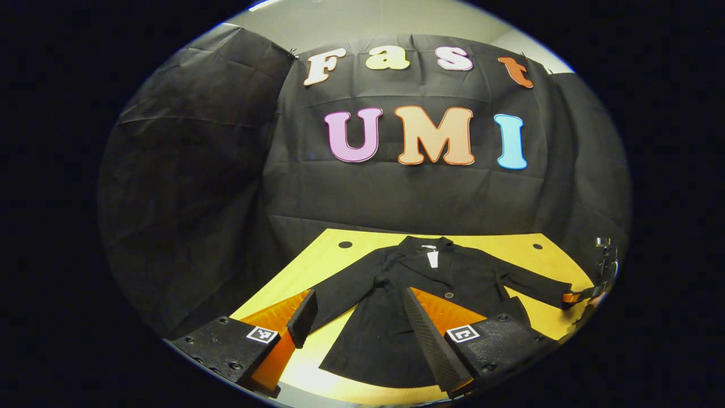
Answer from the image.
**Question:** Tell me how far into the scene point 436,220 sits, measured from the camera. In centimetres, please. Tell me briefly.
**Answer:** About 73.0 cm.

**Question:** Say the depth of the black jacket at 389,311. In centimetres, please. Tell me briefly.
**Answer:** Maybe 30.8 cm.

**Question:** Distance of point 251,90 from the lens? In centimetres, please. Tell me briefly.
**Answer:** The camera is 58.2 cm from point 251,90.

